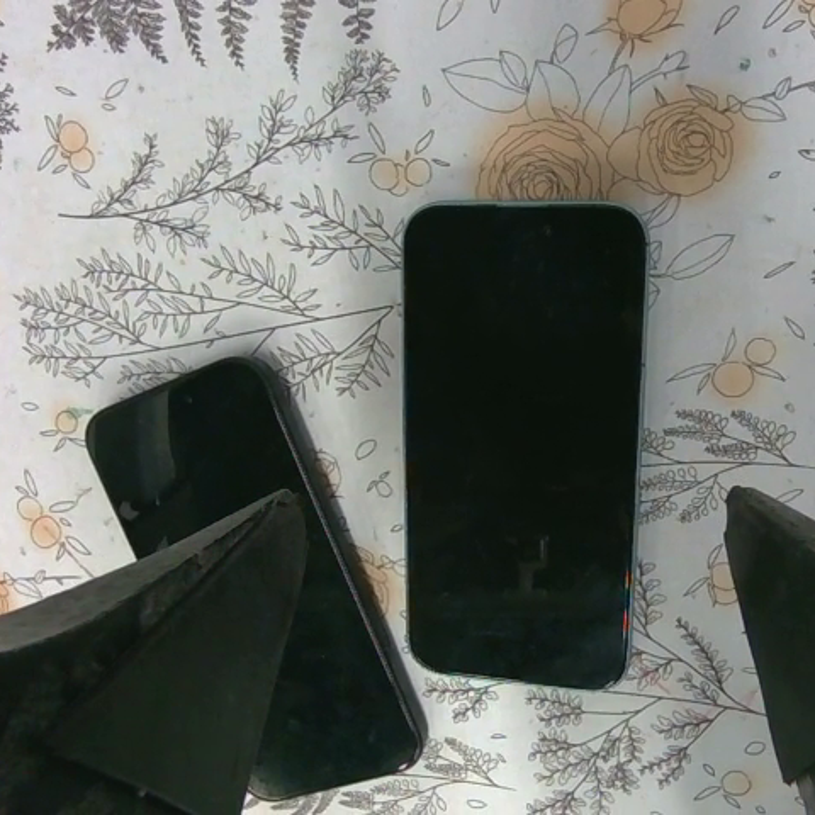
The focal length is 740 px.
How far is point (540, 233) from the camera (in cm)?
20.6
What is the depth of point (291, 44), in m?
0.218
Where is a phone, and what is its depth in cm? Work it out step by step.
Location: (523, 287)
Edge pixels: (524, 204), (524, 680)
Span in the image = 680 - 204 = 476 px
True span ≈ 14.4 cm
Depth = focal length * true span / span in the image = 740 * 14.4 / 476 = 22.4 cm
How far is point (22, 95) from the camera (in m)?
0.234
